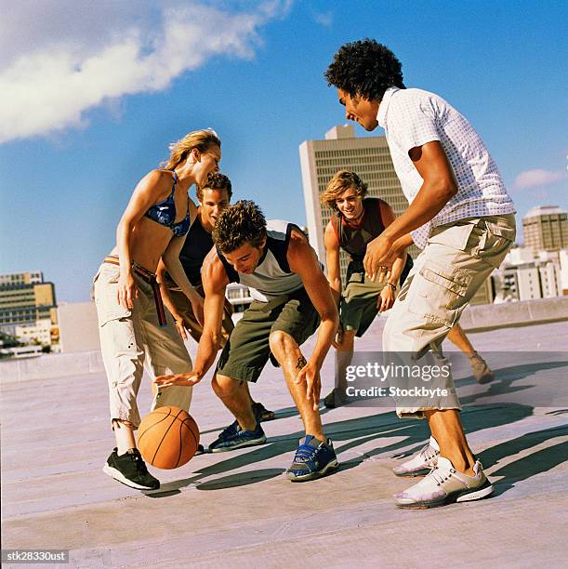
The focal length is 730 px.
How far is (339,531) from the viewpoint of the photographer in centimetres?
289

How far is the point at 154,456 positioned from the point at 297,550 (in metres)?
1.32

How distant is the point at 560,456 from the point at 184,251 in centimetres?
325

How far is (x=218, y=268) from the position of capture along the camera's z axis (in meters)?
4.14

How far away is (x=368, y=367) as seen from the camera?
4625 mm

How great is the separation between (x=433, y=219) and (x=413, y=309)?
443mm

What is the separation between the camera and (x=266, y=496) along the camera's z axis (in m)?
3.58

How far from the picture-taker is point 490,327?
14039 mm

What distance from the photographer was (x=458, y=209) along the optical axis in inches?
128

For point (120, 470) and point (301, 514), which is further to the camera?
point (120, 470)

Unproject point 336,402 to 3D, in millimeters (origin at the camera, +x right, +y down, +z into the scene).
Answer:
(451, 1020, 6367)

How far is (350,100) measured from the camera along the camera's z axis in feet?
11.1

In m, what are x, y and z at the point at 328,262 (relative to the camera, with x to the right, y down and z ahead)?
(0.38, -0.19, 6.28)

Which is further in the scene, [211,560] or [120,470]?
[120,470]

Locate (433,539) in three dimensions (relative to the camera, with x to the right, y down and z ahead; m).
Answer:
(0.55, 0.93, 2.68)

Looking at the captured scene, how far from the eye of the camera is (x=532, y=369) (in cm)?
713

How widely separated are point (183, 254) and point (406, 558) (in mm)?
3750

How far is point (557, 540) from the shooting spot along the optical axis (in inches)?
99.3

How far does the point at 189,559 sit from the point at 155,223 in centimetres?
214

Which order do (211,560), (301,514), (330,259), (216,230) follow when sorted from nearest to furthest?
(211,560), (301,514), (216,230), (330,259)

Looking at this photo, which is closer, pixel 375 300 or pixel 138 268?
pixel 138 268

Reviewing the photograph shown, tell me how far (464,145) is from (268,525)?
6.02 feet

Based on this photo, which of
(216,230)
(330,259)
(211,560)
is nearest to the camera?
(211,560)
